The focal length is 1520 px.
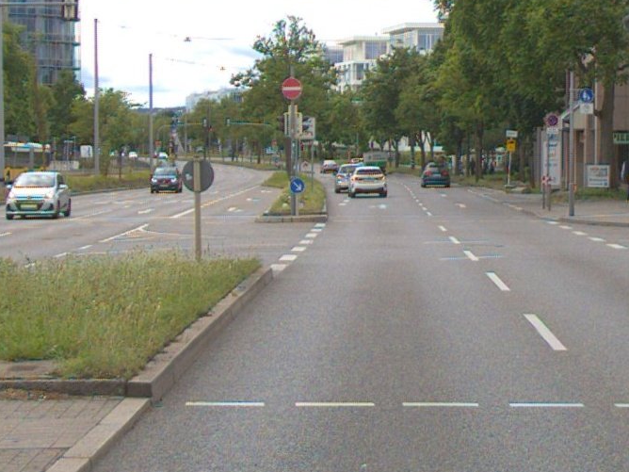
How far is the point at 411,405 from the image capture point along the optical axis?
391 inches

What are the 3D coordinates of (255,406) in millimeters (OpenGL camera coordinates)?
(-372, -1040, -9895)

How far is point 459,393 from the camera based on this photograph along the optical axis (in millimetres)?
10352

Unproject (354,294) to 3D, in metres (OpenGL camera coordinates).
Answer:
(0.48, -0.65, -17.81)

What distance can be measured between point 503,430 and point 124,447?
7.26ft

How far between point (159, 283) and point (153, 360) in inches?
169

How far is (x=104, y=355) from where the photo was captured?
33.4 ft

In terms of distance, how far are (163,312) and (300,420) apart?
343 centimetres

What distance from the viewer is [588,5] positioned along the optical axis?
187 feet

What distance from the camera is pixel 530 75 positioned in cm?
6052

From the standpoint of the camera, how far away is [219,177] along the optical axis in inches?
782

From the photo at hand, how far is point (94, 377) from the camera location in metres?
9.95

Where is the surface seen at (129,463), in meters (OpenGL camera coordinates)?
(-0.95, -1.12, -8.04)

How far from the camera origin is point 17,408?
31.2 ft

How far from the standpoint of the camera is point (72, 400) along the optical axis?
32.1ft
